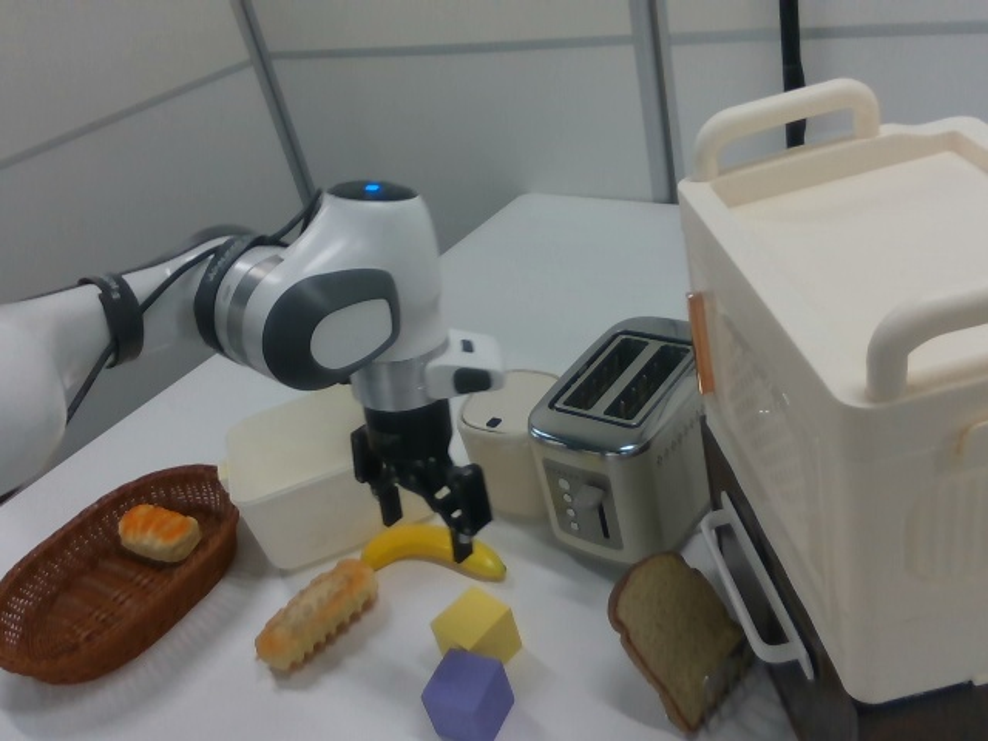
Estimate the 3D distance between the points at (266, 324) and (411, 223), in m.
0.135
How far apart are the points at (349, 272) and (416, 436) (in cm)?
17.2
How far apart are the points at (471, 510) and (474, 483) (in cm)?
2.3
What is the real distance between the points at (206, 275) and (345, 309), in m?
0.120
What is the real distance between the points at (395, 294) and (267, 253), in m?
0.098
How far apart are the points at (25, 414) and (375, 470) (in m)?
0.410
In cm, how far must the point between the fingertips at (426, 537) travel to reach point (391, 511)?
4.5
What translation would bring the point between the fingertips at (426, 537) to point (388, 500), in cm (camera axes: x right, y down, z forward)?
-3.8, -3.4, 0.9
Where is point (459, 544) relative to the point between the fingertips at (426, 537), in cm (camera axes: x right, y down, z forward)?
3.2, -0.2, -4.4
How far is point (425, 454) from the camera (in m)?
0.796
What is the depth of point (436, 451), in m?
0.800
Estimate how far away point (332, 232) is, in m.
0.677
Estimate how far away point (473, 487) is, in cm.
80.0
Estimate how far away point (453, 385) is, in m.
0.766
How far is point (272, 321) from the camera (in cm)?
64.5
